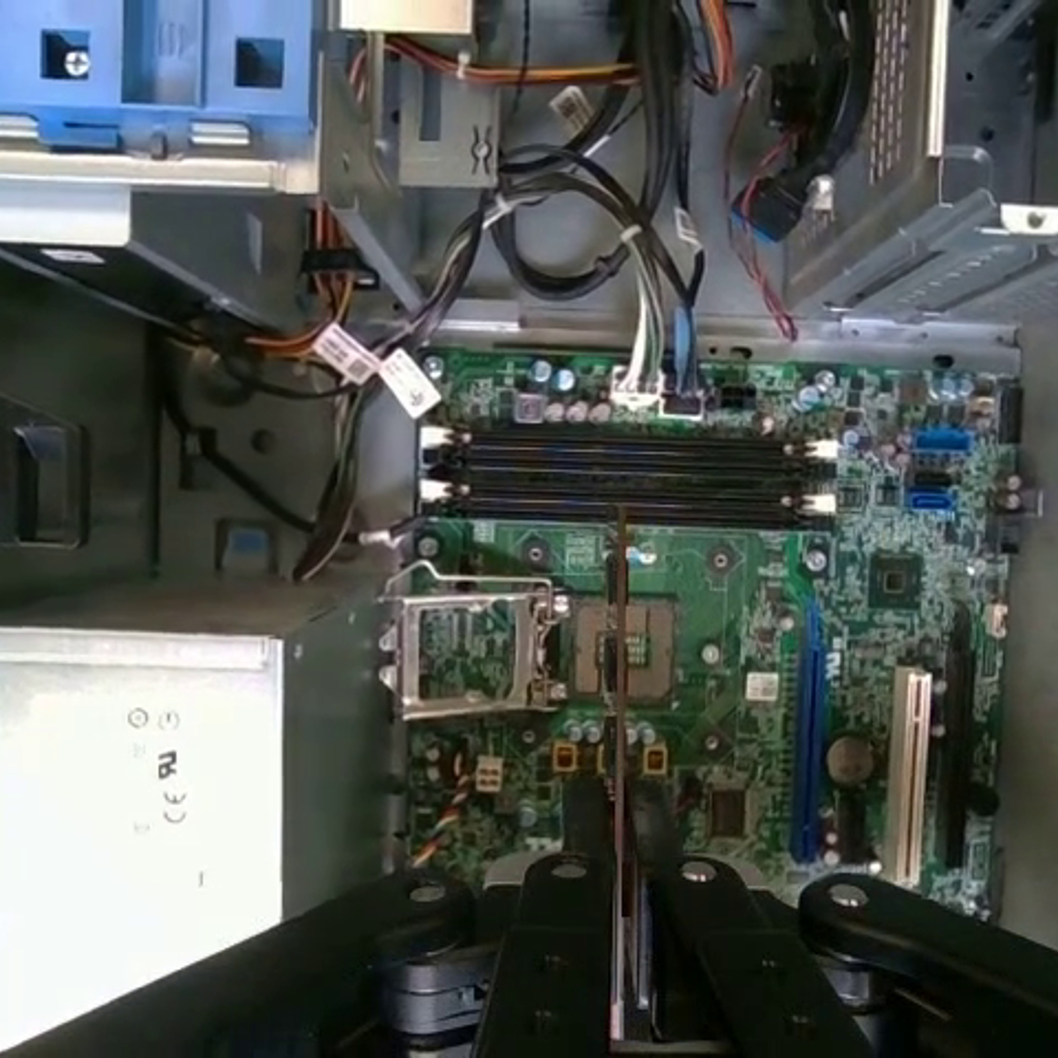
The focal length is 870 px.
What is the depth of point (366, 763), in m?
0.318
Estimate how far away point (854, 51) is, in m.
0.257
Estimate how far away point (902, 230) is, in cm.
24.2
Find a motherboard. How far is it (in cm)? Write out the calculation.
Location: (823, 512)
Edges: (403, 602), (1003, 644)
Apparent size = sqrt((1003 - 403)^2 + (644 - 602)^2) = 601 px
True size: about 24.5 cm
Distance = focal length * true size / apparent size = 870 * 24.5 / 601 = 35.5 cm
